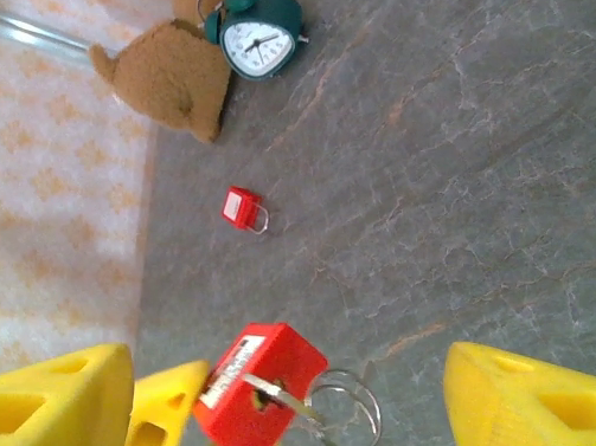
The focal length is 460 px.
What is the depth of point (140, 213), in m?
0.84
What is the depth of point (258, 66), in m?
0.51
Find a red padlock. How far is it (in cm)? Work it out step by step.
Location: (237, 417)
Edge pixels: (218, 445), (296, 332)
Size in pixels = sqrt((296 - 218)**2 + (445 - 332)**2) = 137 px
Real size ~ 3.8 cm
Distance from the camera = focal length * real size / size in pixels = 460 * 3.8 / 137 = 12.8 cm
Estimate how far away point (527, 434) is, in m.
0.06
